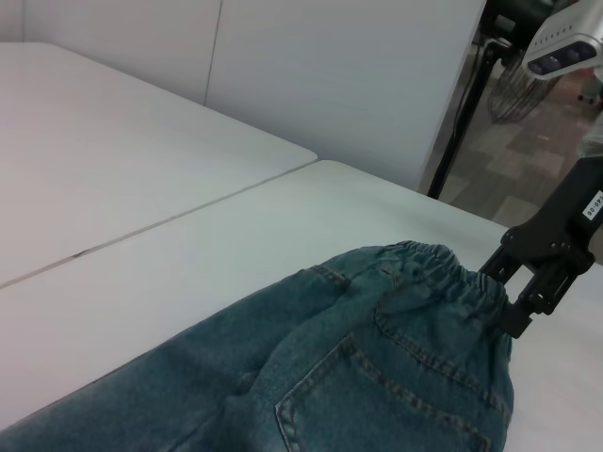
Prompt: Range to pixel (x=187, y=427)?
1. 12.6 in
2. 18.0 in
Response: 1

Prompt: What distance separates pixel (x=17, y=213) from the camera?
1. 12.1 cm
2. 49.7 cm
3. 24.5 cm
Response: 2

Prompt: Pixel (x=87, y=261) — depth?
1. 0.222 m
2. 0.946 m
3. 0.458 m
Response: 3

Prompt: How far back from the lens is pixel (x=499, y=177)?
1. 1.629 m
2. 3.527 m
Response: 2

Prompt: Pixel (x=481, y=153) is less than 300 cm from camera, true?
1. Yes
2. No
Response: 2

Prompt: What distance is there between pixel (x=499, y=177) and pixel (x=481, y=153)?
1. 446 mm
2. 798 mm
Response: 1

